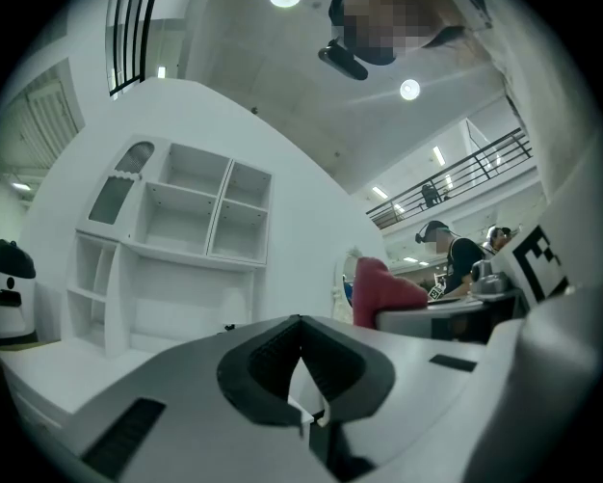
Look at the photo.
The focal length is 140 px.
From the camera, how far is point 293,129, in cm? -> Somewhere near 392.5 centimetres.
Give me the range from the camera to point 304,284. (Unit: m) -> It's roughly 1.092 metres from the lens.
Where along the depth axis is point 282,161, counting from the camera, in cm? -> 143.7 centimetres or so.
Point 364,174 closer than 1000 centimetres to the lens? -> yes
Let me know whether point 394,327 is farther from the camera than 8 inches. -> no
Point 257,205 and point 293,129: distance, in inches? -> Just about 170.6 inches.
